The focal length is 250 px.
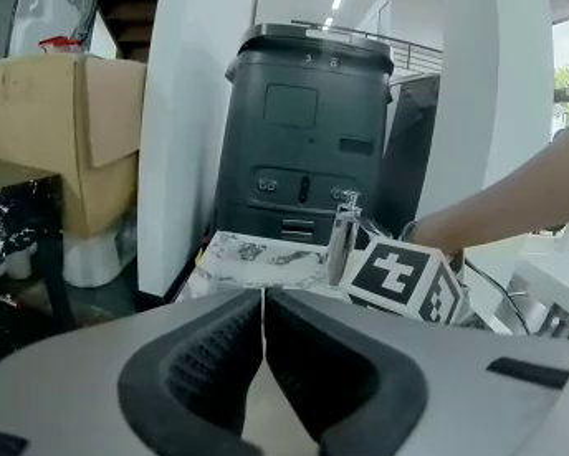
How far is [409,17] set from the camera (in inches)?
126.60

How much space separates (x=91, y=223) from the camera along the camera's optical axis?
22.84 inches

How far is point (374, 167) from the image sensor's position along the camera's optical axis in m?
0.81

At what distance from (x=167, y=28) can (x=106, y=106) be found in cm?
30.8

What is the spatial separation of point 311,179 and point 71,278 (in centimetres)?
107.6

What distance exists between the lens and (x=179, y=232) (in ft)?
2.91

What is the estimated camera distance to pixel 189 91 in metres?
0.70

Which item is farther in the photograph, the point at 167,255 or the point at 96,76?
the point at 167,255

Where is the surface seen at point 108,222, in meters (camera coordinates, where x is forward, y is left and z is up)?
(0.648, 0.518, -0.004)

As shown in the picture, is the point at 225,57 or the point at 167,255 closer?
the point at 167,255

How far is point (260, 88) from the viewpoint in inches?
26.96

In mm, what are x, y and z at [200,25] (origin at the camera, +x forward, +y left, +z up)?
(637, 281, 677)

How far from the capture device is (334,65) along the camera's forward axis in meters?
0.66

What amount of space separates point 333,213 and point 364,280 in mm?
633

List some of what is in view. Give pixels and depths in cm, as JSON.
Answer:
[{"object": "dark grey cabinet", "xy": [315, 147], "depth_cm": 75.3}, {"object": "cardboard box", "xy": [58, 136], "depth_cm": 43.0}, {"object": "chrome faucet", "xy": [344, 233], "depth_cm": 42.7}]

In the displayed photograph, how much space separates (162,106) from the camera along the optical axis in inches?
24.15

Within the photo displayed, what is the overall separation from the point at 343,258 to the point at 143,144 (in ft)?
2.10

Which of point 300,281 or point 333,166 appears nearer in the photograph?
point 300,281
